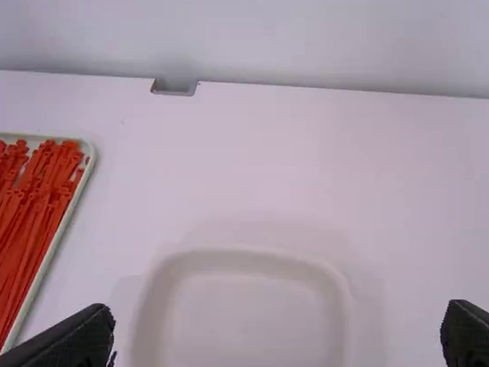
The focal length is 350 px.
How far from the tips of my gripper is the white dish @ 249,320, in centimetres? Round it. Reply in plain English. Close to 25 centimeters.
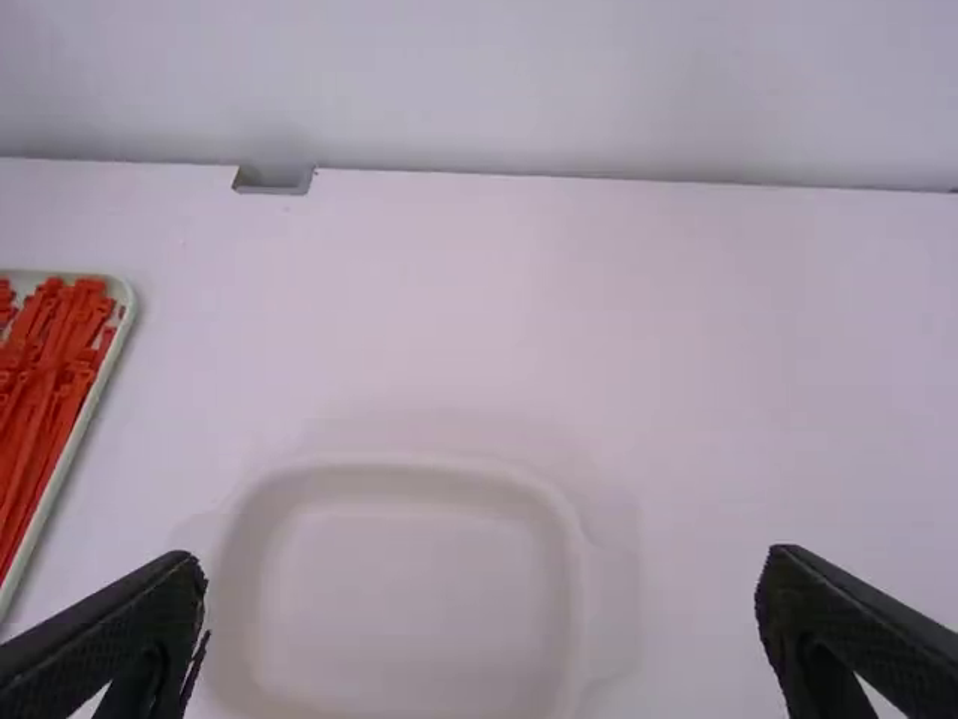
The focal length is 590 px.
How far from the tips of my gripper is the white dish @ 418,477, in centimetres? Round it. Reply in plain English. Close to 24 centimeters.
